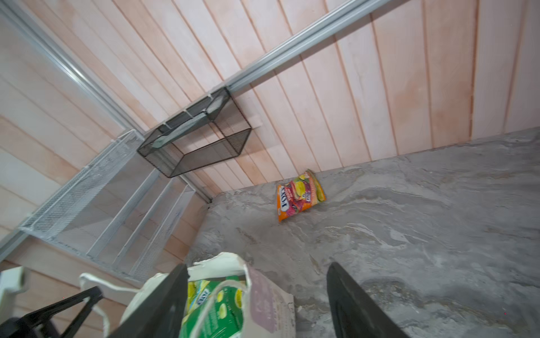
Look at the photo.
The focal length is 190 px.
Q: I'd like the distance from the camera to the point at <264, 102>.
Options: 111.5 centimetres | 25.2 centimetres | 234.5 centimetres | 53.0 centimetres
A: 53.0 centimetres
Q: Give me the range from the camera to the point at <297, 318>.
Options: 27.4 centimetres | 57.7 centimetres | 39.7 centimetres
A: 39.7 centimetres
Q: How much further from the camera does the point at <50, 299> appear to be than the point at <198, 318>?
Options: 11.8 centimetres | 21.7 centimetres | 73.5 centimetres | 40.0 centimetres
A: 21.7 centimetres
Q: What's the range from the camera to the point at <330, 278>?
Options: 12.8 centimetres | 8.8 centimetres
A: 8.8 centimetres
